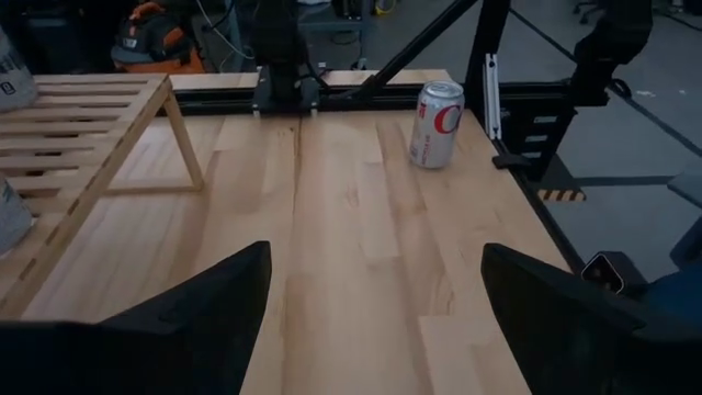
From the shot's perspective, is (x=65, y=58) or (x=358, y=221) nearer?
(x=358, y=221)

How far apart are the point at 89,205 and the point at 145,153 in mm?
349

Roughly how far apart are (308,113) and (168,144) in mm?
252

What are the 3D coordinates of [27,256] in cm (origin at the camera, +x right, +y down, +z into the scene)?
(-20.0, 3.4, 21.6)

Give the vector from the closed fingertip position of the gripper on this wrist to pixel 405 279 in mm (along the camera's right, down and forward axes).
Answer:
(49, 71, 297)

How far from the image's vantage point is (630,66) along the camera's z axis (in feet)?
10.247

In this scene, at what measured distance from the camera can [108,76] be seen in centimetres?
40.3

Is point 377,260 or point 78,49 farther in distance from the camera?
point 78,49

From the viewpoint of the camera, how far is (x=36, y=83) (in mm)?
390

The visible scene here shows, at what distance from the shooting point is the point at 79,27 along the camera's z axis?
220.9 centimetres

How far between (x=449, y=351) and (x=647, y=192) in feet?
6.932

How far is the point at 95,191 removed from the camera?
0.907 ft

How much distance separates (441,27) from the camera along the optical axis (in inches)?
23.53

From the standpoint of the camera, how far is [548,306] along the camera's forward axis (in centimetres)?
8.0

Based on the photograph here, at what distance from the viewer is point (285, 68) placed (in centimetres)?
63.3

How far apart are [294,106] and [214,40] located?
2891 mm

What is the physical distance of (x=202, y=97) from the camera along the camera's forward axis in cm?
69.2

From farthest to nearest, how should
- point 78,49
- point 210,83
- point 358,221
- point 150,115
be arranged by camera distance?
point 78,49
point 210,83
point 358,221
point 150,115

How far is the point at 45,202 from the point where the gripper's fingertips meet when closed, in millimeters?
268

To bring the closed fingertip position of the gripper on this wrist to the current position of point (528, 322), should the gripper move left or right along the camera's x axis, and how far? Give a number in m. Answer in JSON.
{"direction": "right", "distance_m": 0.033}

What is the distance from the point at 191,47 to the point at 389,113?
1.855m

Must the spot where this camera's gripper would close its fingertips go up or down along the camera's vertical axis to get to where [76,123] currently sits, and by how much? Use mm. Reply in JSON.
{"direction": "up", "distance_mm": 92}

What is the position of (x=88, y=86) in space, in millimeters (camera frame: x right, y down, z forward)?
(-292, -126, 386)

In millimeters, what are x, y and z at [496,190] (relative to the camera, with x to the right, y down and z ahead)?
(211, -16, 524)

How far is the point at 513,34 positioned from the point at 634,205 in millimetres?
2520

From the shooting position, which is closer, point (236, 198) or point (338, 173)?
point (236, 198)

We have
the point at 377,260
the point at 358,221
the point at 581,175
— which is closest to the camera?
the point at 377,260
